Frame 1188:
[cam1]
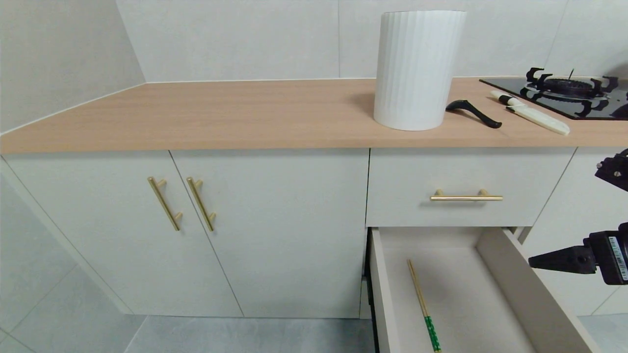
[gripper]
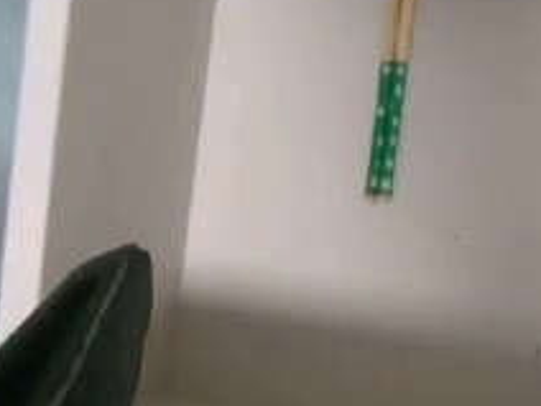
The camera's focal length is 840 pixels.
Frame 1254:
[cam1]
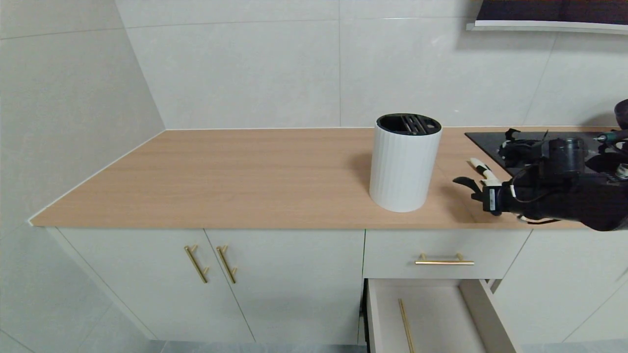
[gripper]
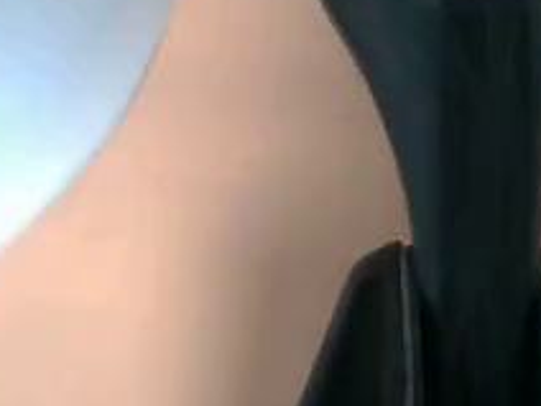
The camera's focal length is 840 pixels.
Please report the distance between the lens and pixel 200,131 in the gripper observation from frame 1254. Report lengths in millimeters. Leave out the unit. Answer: 209
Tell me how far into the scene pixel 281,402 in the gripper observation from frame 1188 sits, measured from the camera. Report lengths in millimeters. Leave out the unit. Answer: 463
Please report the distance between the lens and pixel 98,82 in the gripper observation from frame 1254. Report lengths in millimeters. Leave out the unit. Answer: 214
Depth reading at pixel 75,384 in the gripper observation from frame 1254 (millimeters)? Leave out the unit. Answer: 191
